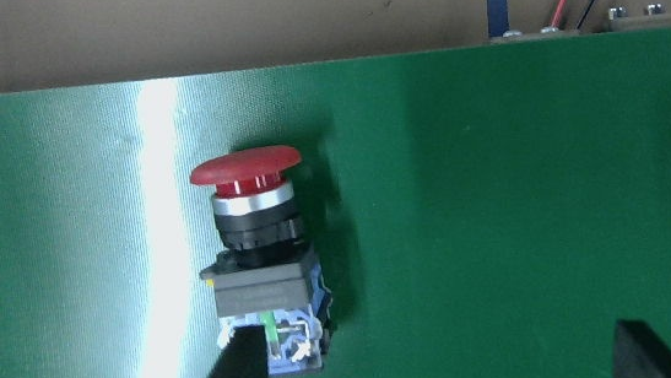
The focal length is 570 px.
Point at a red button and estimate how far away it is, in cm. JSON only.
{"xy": [249, 172], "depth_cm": 20.5}
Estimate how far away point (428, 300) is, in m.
0.226
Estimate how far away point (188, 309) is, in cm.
23.0
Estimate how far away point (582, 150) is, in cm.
22.1
